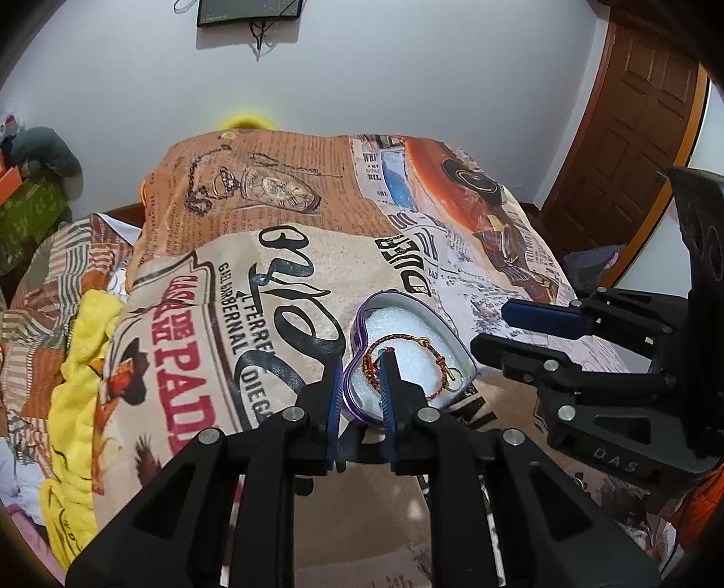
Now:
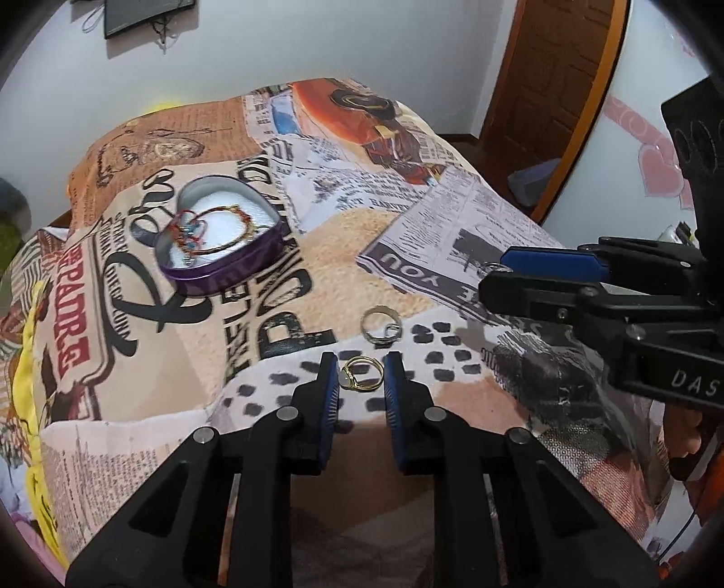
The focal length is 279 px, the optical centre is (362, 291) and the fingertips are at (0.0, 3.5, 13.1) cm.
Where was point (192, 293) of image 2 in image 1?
[371, 428]
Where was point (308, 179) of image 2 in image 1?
[460, 293]
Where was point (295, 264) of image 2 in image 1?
[489, 421]
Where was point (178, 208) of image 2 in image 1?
[363, 329]
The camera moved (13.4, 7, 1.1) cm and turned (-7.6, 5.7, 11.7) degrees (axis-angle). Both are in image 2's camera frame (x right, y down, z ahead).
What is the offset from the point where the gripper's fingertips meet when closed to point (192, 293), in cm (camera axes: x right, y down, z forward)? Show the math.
Match in image 1: (371, 428)
Lens distortion: too large to triangulate
Depth by eye ≈ 18.0 cm
Right of the camera ≈ -12.8 cm
Down from the camera ≈ 0.1 cm
From the fingertips = (right, down, depth) - fingertips = (-12.8, 0.1, 18.0) - (0.0, 3.5, 13.1) = (-12.8, -3.4, 4.9) cm
Between the fingers? no
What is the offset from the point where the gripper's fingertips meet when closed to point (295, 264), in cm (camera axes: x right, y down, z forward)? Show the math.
Match in image 1: (489, 421)
Lens distortion: too large to triangulate
Depth by eye ≈ 17.9 cm
Right of the camera = (x - centre x) · depth / focal length = (295 - 362) · 17.9 / 279 = -4.3 cm
Down from the camera = (y - centre y) · depth / focal length = (264 - 291) · 17.9 / 279 = -1.7 cm
From the fingertips = (right, down, depth) - fingertips = (-4.3, -1.7, 17.9) - (0.0, 3.5, 13.1) = (-4.3, -5.2, 4.8) cm
Between the fingers? no
